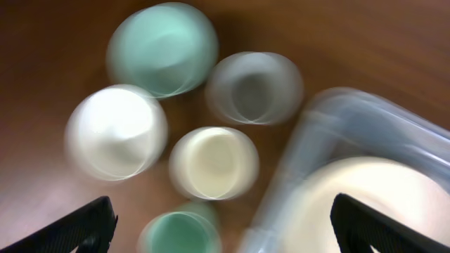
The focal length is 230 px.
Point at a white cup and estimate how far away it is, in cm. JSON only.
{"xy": [214, 164], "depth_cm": 32.6}
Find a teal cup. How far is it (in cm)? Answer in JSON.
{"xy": [180, 232], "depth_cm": 30.9}
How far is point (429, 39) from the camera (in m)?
0.309
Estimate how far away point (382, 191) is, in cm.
26.9
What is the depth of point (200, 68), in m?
0.335
